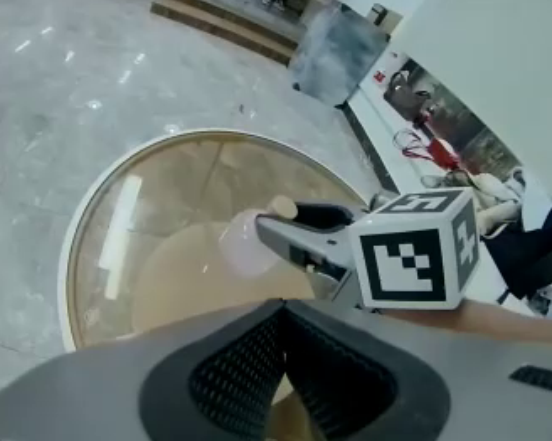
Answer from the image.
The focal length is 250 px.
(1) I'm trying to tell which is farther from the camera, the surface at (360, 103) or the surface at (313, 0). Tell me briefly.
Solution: The surface at (313, 0) is further away.
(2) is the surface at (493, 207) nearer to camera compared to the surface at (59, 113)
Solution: no
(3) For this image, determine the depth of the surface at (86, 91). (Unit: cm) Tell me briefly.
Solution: Around 90.0 cm.
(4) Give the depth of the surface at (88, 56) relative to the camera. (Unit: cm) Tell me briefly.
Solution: The depth is 100.9 cm.
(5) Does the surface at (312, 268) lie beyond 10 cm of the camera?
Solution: yes
